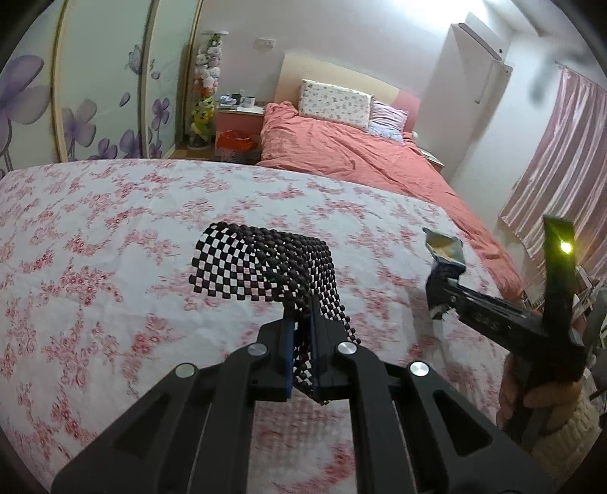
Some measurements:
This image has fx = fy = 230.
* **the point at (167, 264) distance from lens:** 0.6 ft
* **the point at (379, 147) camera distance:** 5.5 ft
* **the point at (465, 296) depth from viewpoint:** 0.6 ft
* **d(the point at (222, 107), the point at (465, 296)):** 6.8 ft
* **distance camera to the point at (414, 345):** 0.7 ft
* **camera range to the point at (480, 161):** 7.4 ft
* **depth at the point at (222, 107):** 5.3 ft
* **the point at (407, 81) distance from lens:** 5.9 ft
